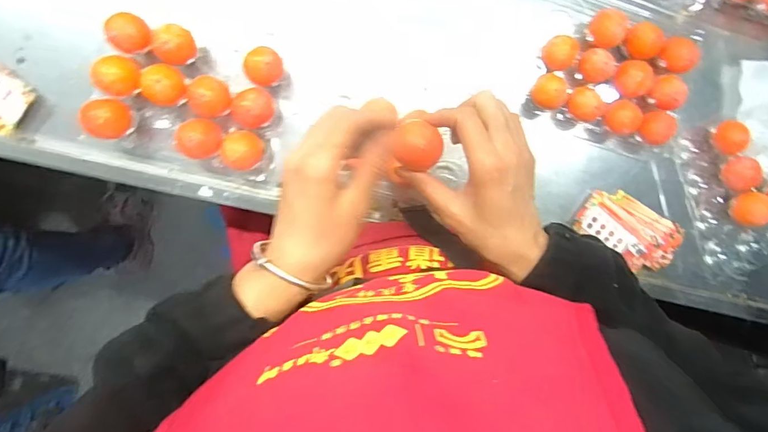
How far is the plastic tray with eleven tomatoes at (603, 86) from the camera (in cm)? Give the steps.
Edge pixels: (542, 48), (688, 97)
Physical size ≈ 17.9 cm
Size in the image = √((688 - 542)² + (97 - 48)²) = 154 px
Focal length ≈ 450 px
Distance = focal length × physical size / size in the image = 450 × 17.9 / 154 = 52.3 cm
